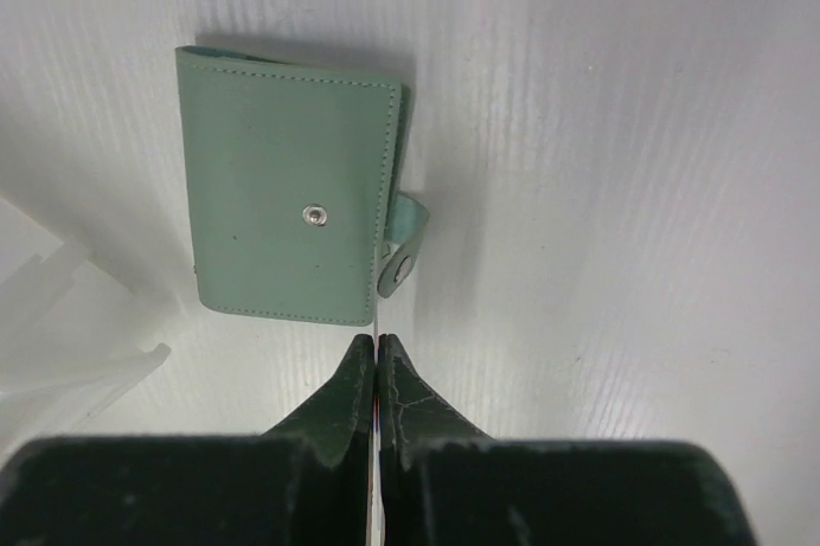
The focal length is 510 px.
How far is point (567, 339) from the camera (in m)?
0.238
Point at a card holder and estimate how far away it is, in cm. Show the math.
Pixel: (308, 230)
Endpoints: (187, 193), (395, 175)
Span in the image = sqrt((395 - 187)**2 + (193 - 175)**2) = 209 px
Actual span ~ 7.8 cm
Distance from the camera = focal length * actual span / span in the image = 510 * 7.8 / 209 = 19.0 cm
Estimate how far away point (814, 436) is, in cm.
26.4
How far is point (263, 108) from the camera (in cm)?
16.9
